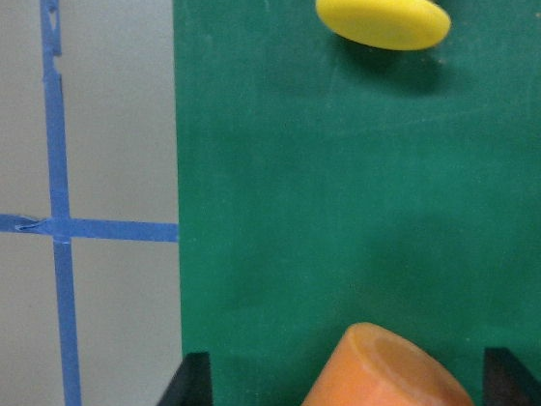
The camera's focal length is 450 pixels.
For a straight-on approach to the yellow button seen at (374, 11), what lateral and vertical repositioning does the gripper need first? Give it in centimetres. Digits only. Positive means right and down.
(+0.7, -11.5)

Please tell me the depth of the yellow button seen at (374, 11) as seen from the camera. Give it in centimetres. Digits only.
13.1

